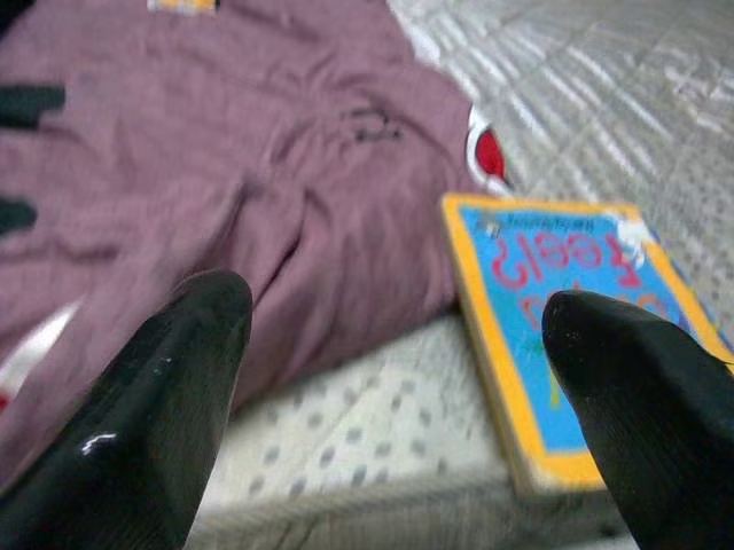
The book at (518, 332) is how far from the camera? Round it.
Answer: 0.25 m
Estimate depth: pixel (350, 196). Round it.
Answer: 0.26 m
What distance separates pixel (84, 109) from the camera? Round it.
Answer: 0.37 m
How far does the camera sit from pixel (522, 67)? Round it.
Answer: 0.57 m
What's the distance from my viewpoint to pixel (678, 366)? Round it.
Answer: 0.06 m
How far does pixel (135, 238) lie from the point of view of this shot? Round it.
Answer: 0.26 m
